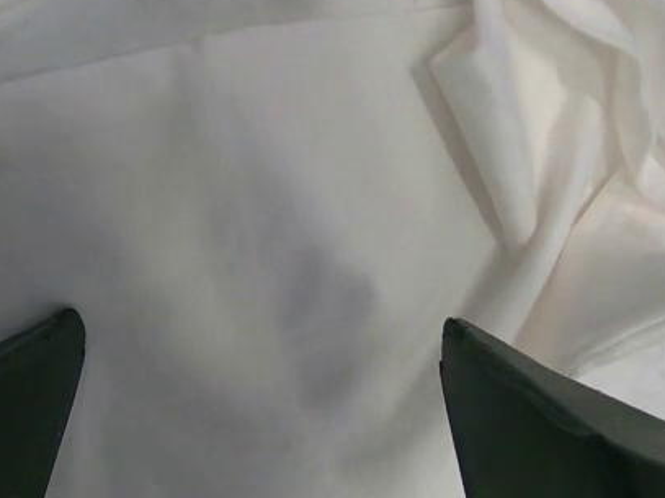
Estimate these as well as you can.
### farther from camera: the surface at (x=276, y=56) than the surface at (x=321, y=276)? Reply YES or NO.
NO

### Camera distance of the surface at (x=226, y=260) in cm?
16.4cm or so.

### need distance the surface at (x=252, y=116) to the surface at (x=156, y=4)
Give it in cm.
Around 3.4cm.

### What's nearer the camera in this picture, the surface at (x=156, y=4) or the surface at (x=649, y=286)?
The nearer one is the surface at (x=156, y=4).

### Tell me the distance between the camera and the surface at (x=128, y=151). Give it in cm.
14.3cm or so.

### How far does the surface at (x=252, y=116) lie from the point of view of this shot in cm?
Around 15.6cm.

